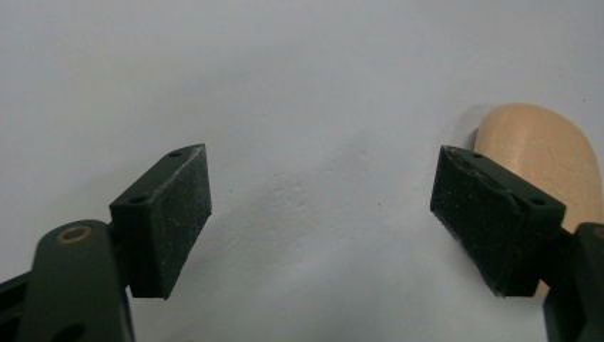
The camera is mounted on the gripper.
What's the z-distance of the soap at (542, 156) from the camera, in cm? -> 13.2 cm
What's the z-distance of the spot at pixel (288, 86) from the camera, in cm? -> 15.7 cm
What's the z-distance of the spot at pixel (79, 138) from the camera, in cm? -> 13.0 cm
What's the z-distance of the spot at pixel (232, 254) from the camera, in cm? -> 12.2 cm
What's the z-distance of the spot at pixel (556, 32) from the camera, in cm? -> 20.7 cm
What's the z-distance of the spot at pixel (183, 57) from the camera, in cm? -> 15.4 cm
